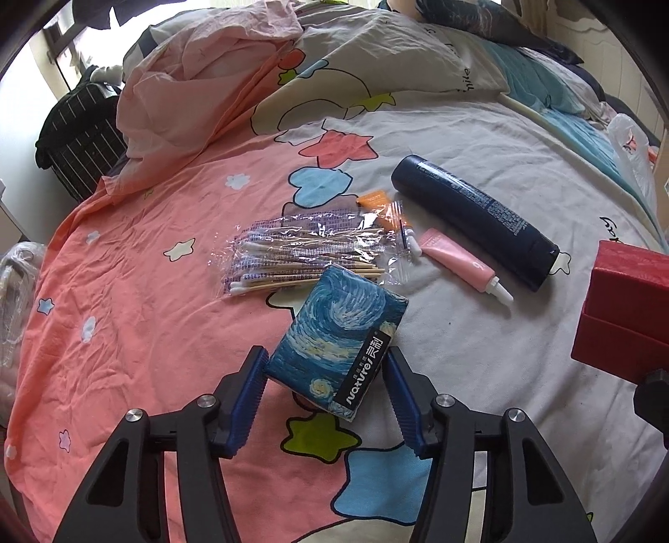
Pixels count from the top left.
<question>A rangefinder aimed at the orange tube at column 381, row 205 accidentally measured the tissue pack at column 339, row 330 instead. Is the resulting reading for the orange tube at column 381, row 205 too low or too high?</question>
<answer>too low</answer>
<question>If the tissue pack at column 339, row 330 should be pushed toward the pink tube at column 456, row 261, do the fingers go on its right or left side in the camera image?</question>
<answer>left</answer>
<question>A guess about which side of the tissue pack at column 339, row 330 the dark blue tube at column 473, row 217 is on turned out correct. Which side was guessed, right or left?</question>
<answer>right</answer>
<question>To get the pink tube at column 456, row 261 out of the picture by the longest sideways route, do I slide it right or left?</question>
<answer>left</answer>
<question>Towing the tissue pack at column 339, row 330 and the orange tube at column 381, row 205 away from the lens together, is the tissue pack at column 339, row 330 the trailing one?</question>
<answer>yes</answer>
